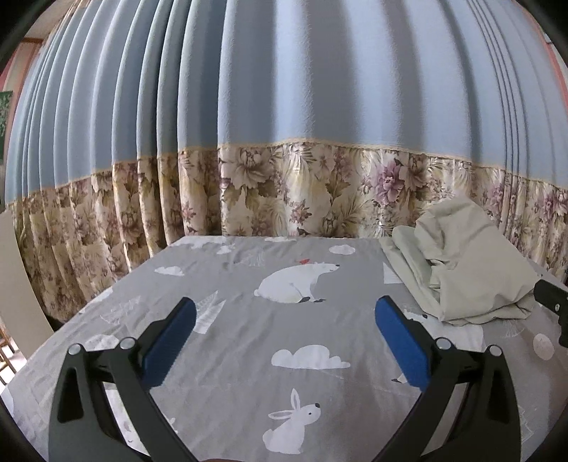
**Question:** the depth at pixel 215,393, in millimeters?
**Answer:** That's 156 mm.

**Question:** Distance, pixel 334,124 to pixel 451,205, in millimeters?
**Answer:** Close to 359 mm.

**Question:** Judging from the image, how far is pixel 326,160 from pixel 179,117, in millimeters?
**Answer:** About 430 mm apart.

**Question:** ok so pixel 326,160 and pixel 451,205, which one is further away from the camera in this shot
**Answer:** pixel 326,160

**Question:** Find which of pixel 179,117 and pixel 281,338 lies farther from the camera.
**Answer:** Looks like pixel 179,117.

